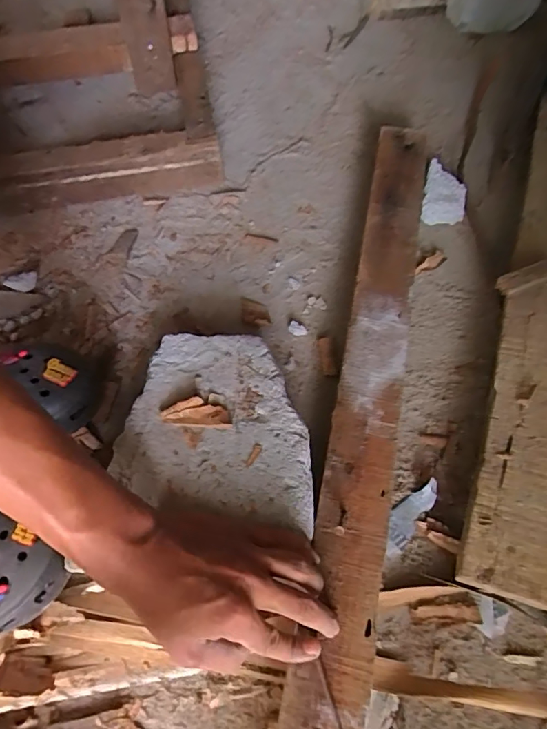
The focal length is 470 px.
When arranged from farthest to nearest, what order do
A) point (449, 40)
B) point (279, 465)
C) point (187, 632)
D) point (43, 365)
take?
point (449, 40), point (43, 365), point (279, 465), point (187, 632)

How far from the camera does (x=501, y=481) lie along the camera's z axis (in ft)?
1.29

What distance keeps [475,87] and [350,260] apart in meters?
0.41

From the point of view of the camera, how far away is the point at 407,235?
50.8cm

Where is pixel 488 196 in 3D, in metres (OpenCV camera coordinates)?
(0.274, -0.213, 0.592)

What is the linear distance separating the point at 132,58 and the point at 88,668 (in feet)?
2.36

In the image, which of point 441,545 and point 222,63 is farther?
point 222,63

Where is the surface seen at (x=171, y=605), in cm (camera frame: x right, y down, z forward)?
(-6.4, 15.3, 29.5)

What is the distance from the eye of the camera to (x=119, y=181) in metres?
0.57

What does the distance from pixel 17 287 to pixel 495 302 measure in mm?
541

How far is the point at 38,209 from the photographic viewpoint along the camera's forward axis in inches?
23.03

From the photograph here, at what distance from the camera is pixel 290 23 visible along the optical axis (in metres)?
0.77

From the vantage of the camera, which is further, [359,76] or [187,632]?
[359,76]

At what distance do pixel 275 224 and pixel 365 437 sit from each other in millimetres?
301

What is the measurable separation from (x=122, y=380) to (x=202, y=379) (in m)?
0.12

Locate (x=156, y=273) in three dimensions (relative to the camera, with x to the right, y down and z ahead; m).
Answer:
(-0.137, -0.107, 0.545)

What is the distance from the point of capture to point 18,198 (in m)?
0.58

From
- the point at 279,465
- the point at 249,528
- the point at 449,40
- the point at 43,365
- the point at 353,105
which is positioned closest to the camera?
the point at 249,528

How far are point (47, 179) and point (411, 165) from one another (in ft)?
1.43

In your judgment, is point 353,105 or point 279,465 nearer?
point 279,465

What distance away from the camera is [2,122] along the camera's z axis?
67.2cm

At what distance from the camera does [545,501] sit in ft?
1.25

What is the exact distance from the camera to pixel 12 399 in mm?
272
